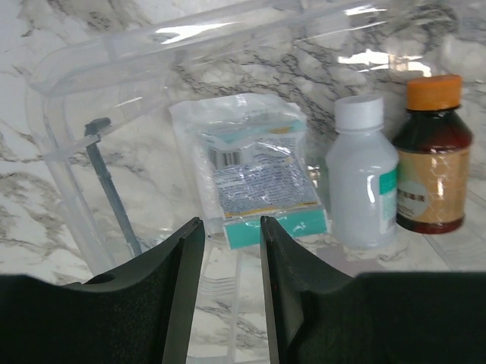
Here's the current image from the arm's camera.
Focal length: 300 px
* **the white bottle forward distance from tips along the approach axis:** 4.0 cm
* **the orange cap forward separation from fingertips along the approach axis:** 6.8 cm
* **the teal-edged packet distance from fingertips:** 6.1 cm
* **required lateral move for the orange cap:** Right
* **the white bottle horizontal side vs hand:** Right
